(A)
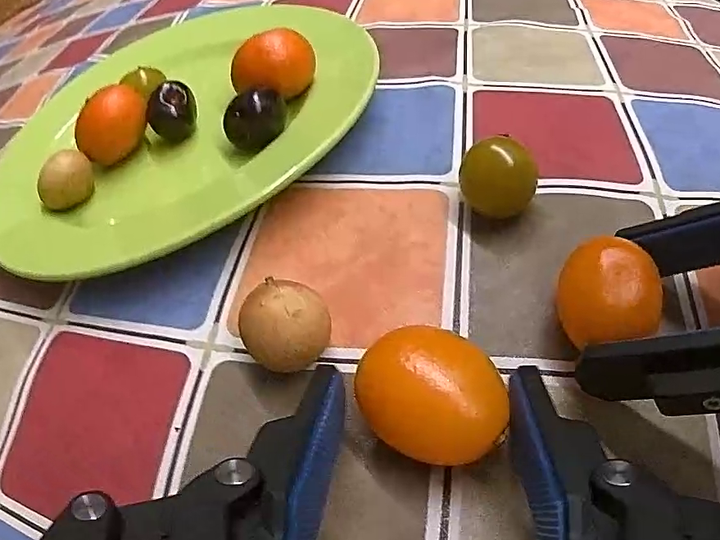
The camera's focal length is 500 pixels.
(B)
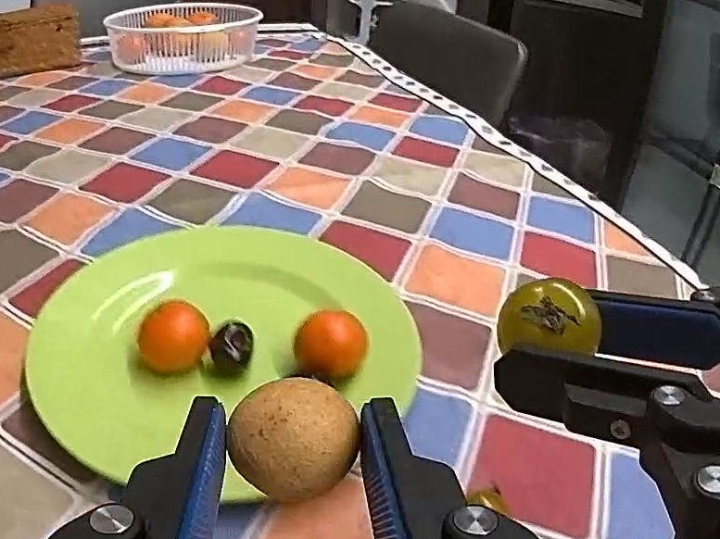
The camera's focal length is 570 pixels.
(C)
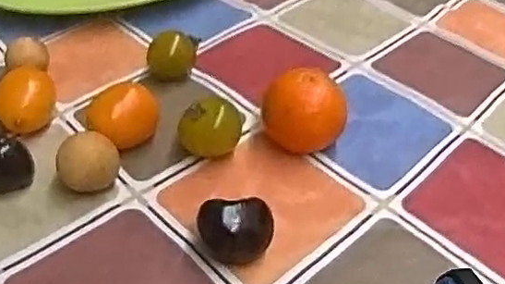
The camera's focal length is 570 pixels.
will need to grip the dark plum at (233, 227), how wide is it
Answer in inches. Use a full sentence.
The dark plum at (233, 227) is approximately 1.1 in in width.
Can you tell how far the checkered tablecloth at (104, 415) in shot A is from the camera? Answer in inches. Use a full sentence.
The distance between the lens and the checkered tablecloth at (104, 415) in shot A is 5.2 in.
